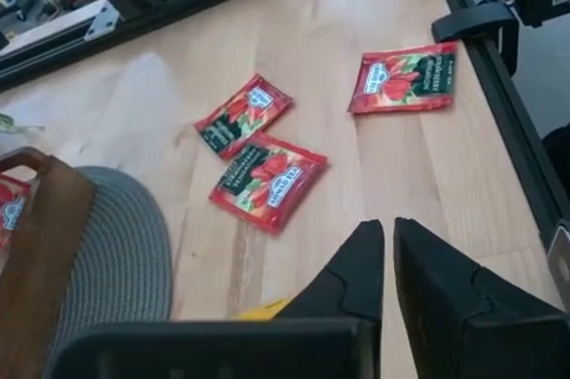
Input: In which direction, right or left, would the wooden tray at x=5, y=349 travel across the frame if it were brought toward the middle?
A. left B. right
Output: B
Input: Poking the red tea sachet at x=404, y=84 so it moves toward the image's vertical centre line: left or right side?
A. left B. right
Output: B
